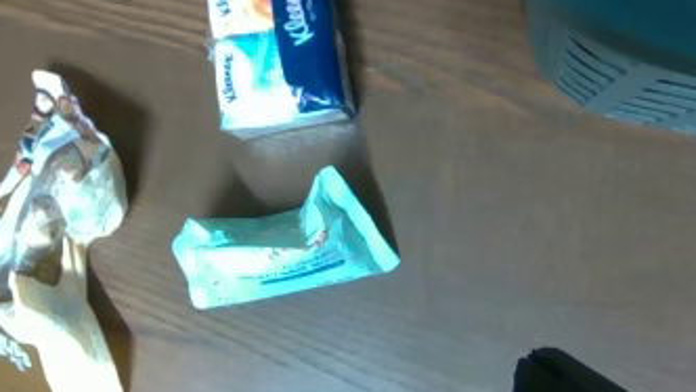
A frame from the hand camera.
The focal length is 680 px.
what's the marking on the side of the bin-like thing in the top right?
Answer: It has rows of dark slanted slots or lines on its side.
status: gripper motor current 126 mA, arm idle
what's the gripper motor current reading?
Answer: The gripper motor current is 126 mA.
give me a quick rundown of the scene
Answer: A brown wood-grain surface holds a teal packet near the middle, a blue and white Kleenex pack above it and a shiny bag at the left edge. Part of a teal object is in the top right corner, and something black pokes in at the bottom right.
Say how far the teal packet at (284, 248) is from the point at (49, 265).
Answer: ~16.3 cm
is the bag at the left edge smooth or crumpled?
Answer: crumpled
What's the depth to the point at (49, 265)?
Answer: ~42.0 cm
